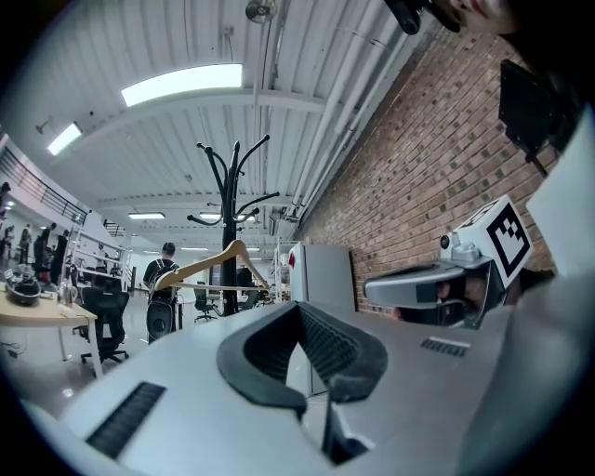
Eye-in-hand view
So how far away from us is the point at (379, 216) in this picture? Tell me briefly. Close to 109.1 centimeters.
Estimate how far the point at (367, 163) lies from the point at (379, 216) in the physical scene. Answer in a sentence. They're about 55.6 centimeters apart.
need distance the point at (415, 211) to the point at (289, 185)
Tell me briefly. Straight line: 223.7 centimeters.
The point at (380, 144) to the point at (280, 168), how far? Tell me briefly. Straight line: 160.0 centimeters.
